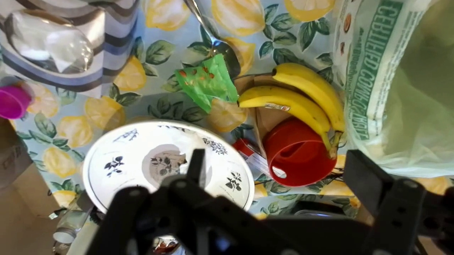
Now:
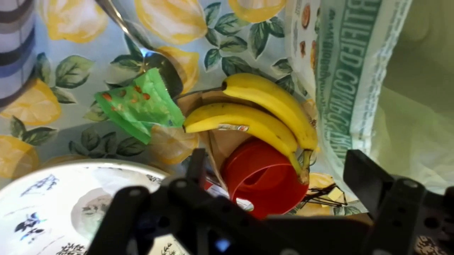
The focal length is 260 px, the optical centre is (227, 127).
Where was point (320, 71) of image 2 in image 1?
[349, 69]
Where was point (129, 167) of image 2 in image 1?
[194, 128]
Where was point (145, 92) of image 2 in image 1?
[211, 72]
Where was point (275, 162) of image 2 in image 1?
[309, 139]
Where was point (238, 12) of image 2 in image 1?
[291, 13]
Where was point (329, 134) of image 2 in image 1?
[351, 114]
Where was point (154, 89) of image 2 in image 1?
[218, 70]
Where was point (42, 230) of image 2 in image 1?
[121, 171]
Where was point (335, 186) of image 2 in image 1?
hidden
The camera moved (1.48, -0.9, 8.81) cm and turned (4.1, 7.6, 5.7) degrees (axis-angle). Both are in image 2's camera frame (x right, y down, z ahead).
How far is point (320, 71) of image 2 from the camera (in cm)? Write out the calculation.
In image 1: (349, 69)
Lens distortion: small
Corrected for the turn = (349, 69) rotated by (-4.1, -7.6, -5.7) degrees = (303, 81)
Parallax in x = 303 - 320 = -17 px
Pixels from centre = 303 - 227 = 76 px
Depth = (focal length * move right - pixels from centre * move ahead) / parallax = (260 * 1.48 - 76 * 8.81) / (-17) = (384.8 - 669.56) / (-17) = -284.76 / (-17) = 16.8 cm
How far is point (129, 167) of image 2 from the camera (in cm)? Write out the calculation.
In image 1: (194, 128)
Lens distortion: small
Corrected for the turn = (194, 128) rotated by (-4.1, -7.6, -5.7) degrees = (159, 152)
Parallax in x = 159 - 129 = 30 px
Pixels from centre = 159 - 227 = -68 px
Depth = (focal length * move right - pixels from centre * move ahead) / parallax = (260 * 1.48 - (-68) * 8.81) / 30 = (384.8 - (-599.08)) / 30 = 983.88 / 30 = 32.8 cm
